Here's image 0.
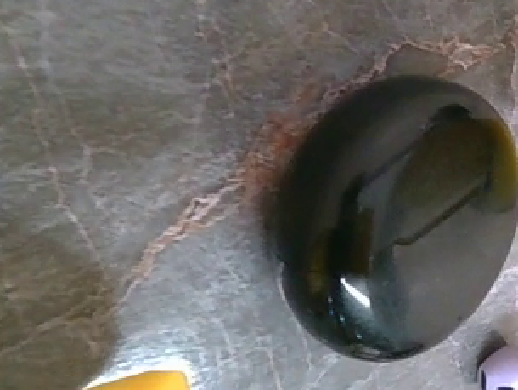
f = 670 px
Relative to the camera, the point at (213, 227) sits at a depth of 11 cm.
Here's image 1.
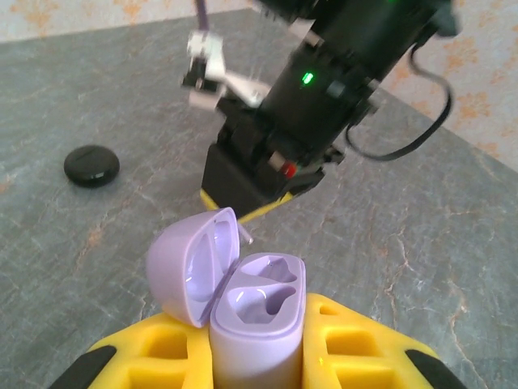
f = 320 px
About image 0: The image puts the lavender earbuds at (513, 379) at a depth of 16 cm.
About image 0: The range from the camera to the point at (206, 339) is 11 cm.
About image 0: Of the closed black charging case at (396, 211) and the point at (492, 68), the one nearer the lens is the closed black charging case at (396, 211).
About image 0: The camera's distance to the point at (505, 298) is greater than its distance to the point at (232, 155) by 6 cm.
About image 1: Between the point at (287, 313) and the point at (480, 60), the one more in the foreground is the point at (287, 313).
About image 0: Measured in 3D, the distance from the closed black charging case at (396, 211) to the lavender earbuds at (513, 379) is 8 cm.
